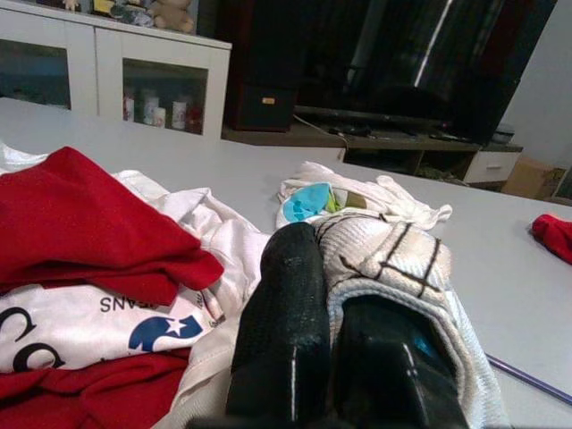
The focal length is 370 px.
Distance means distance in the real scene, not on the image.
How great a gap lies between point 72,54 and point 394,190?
0.881 metres

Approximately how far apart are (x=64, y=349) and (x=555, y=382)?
1.295 feet

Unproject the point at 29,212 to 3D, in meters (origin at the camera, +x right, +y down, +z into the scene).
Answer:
(-0.149, -0.002, 0.207)

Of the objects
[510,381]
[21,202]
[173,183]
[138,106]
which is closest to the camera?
[21,202]

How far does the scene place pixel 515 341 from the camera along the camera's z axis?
37.3 cm

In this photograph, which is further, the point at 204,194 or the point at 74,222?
the point at 204,194

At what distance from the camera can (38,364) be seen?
204 millimetres

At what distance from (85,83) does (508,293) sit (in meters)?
1.085

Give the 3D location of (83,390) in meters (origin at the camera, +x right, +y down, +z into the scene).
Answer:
(-0.118, 0.099, 0.207)

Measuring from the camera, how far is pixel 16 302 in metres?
0.211

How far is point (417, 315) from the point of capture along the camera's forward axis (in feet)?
0.204

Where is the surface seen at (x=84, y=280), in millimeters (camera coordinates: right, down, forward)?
(-127, 40, 225)

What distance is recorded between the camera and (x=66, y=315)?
0.215m

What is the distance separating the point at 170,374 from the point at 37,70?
1028mm

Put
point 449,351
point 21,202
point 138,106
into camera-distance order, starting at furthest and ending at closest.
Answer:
1. point 138,106
2. point 21,202
3. point 449,351

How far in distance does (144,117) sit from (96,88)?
0.662 ft

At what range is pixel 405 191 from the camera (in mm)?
708

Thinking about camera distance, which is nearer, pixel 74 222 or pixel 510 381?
pixel 74 222

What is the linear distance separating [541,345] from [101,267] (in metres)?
0.417

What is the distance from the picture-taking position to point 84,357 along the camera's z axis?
0.693ft

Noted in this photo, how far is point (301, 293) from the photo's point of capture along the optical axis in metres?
0.066

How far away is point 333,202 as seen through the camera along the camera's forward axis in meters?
0.540

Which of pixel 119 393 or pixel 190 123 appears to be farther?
pixel 190 123
